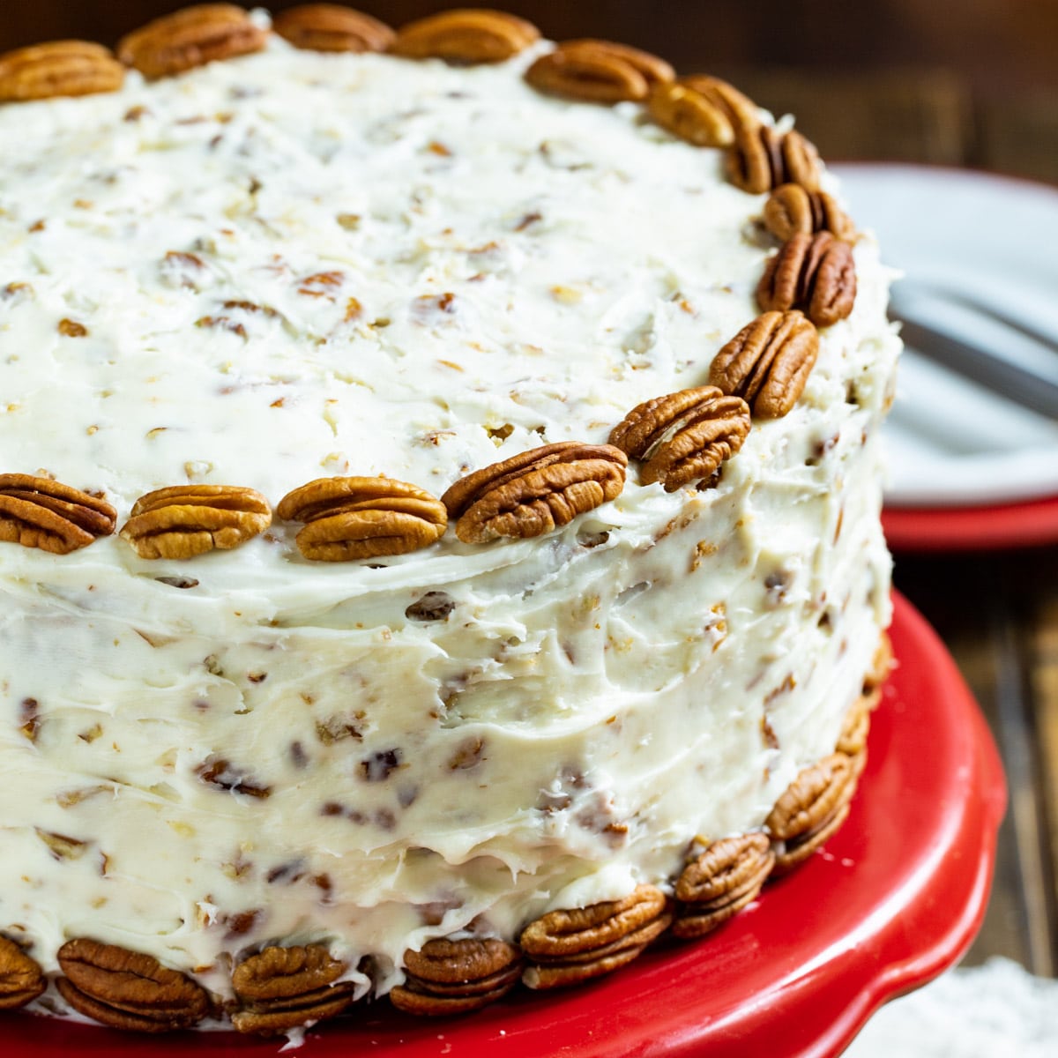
The physical width of the pecan half at (x=534, y=490) comes out to 1.4 cm.
Taking its longest dimension, the pecan half at (x=534, y=490) measures about 3.2 cm.
The estimated depth of the pecan half at (x=534, y=490) from the camera is 43.3 cm.
